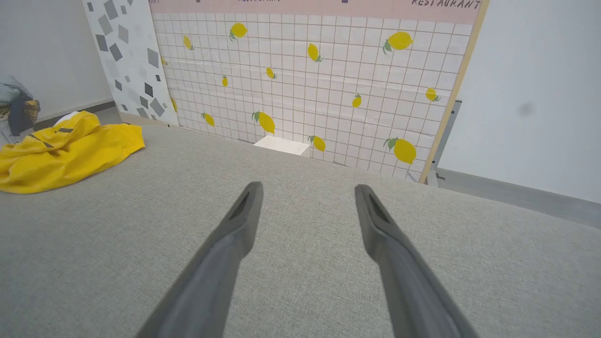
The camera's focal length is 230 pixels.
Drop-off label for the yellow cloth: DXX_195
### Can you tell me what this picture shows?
A two-fingered gripper is held over a plain grey surface, with a bunched yellow cloth to the left and a panel printed with tiles and lemons behind.

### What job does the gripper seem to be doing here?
It may be about to handle the yellow cloth, but its jaws are empty and the task isn't clear.

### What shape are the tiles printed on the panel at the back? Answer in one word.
Square

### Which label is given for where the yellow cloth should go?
DXX_195

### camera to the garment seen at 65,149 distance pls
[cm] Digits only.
35.3

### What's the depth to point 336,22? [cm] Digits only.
73.6

